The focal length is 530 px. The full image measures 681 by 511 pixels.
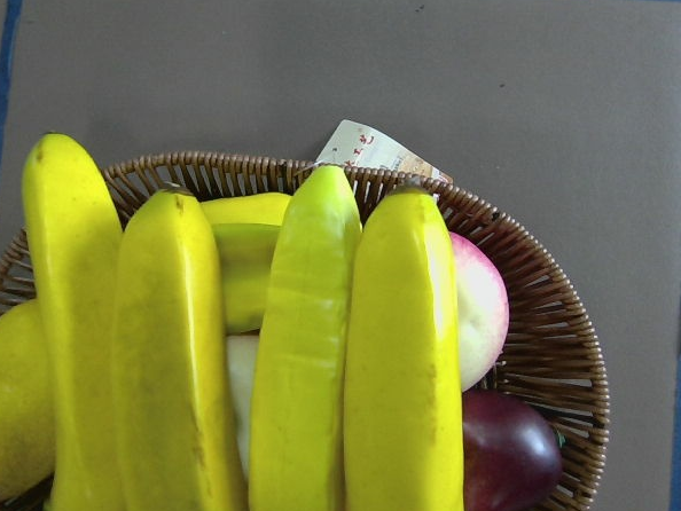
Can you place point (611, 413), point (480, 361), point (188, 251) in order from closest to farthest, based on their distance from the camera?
point (188, 251) < point (480, 361) < point (611, 413)

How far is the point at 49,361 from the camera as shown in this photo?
0.209m

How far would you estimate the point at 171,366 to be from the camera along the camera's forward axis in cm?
18.8

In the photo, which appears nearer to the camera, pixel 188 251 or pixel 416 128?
pixel 188 251

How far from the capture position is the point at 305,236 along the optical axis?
20.5cm

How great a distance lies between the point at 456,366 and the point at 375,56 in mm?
196

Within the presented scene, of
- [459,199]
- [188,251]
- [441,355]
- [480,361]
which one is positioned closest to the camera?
[441,355]

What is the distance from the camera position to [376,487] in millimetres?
180

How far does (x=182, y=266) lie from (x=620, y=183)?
243 mm

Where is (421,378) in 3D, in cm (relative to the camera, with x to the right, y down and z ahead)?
(2.7, 4.1, 17.7)

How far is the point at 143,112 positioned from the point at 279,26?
0.094 meters

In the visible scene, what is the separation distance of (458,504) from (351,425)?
0.148 ft

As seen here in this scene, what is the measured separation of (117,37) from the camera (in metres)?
0.311

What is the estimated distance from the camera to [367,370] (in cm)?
18.4

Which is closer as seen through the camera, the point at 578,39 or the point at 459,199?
the point at 459,199

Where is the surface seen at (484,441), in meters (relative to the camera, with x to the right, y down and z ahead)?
(0.061, 0.080, 0.228)

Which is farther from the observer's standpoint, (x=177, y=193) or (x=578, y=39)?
(x=578, y=39)

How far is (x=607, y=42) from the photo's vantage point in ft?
0.990

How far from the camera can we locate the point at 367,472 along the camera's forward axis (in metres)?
0.182

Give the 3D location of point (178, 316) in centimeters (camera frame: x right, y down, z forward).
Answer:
(-5.9, 2.2, 19.2)

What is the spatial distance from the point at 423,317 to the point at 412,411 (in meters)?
0.031

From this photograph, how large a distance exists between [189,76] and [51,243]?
14.2 cm

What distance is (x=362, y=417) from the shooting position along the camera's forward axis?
183 millimetres
